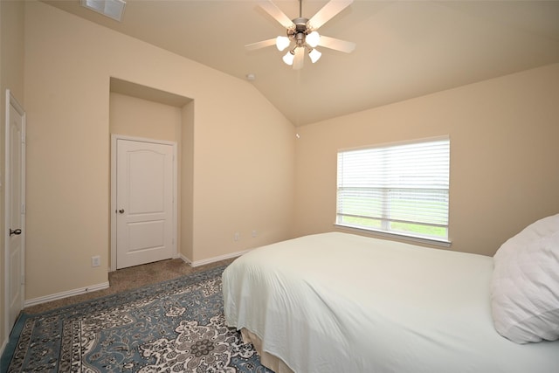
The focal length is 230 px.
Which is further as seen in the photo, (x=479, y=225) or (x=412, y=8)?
(x=479, y=225)

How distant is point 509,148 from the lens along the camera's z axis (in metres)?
2.54

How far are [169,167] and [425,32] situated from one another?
3.84 m

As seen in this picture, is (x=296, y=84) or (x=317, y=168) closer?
(x=296, y=84)

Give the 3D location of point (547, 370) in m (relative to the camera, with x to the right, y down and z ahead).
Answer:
(0.90, 0.62, 0.76)

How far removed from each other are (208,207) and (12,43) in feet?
8.33

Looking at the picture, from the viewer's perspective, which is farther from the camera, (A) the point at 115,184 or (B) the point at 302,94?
(B) the point at 302,94

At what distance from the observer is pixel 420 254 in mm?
1809

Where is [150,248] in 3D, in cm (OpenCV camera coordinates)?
(-203, 98, 355)

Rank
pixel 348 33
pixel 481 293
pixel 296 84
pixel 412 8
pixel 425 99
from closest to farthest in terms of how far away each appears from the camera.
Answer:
1. pixel 481 293
2. pixel 412 8
3. pixel 348 33
4. pixel 425 99
5. pixel 296 84

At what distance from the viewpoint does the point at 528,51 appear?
227 cm

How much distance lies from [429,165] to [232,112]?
10.2ft

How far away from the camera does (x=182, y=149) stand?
3738mm

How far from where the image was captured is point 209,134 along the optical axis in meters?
3.55

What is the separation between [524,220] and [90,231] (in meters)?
4.89

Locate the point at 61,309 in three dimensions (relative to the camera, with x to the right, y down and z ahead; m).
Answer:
(-2.14, 1.21, 2.21)

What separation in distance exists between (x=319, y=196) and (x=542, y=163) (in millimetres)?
2892

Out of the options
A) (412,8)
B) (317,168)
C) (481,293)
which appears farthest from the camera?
(317,168)

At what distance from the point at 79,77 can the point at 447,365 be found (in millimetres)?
3866

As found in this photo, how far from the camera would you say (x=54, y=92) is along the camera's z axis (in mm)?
2422

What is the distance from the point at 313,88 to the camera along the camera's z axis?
3.68m

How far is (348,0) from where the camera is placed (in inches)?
63.4

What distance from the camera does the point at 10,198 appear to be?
6.02ft
